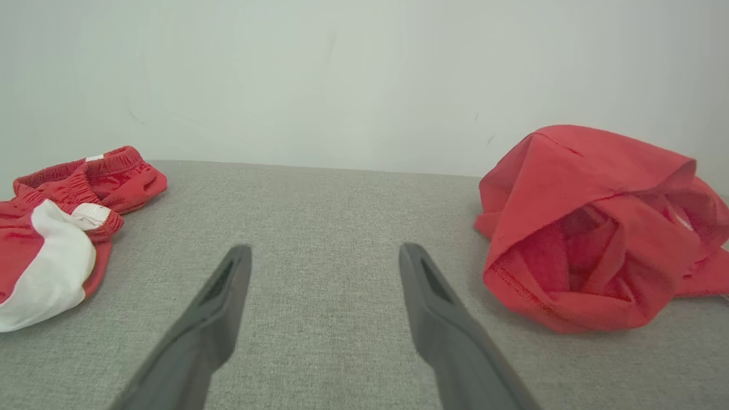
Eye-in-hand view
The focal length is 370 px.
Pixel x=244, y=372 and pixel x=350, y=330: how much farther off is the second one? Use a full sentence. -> The distance from the camera to pixel x=350, y=330 exceeds that to pixel x=244, y=372 by 3.3 cm.
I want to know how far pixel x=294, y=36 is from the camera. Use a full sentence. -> The distance between the lens and pixel x=294, y=36 is 55.4 cm.
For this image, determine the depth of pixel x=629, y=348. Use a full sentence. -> Pixel x=629, y=348 lies at roughly 23.8 cm from the camera.
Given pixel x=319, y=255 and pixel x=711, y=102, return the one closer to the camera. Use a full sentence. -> Of pixel x=711, y=102 and pixel x=319, y=255, the one nearer the lens is pixel x=319, y=255.
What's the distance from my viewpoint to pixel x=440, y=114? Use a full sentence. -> In this image, the depth of pixel x=440, y=114 is roughly 62.4 cm.
